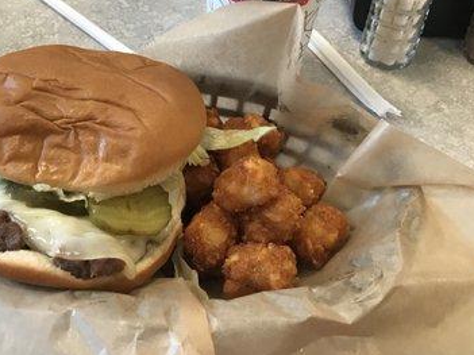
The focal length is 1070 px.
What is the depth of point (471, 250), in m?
0.502
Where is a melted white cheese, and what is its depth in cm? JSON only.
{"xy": [57, 223], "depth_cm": 49.1}
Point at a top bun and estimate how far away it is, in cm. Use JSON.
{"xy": [81, 119], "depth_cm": 51.2}
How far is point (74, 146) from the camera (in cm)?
50.3
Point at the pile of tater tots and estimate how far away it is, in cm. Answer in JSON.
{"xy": [257, 215], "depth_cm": 54.0}
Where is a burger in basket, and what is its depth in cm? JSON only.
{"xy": [72, 168], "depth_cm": 49.6}
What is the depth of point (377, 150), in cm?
54.8
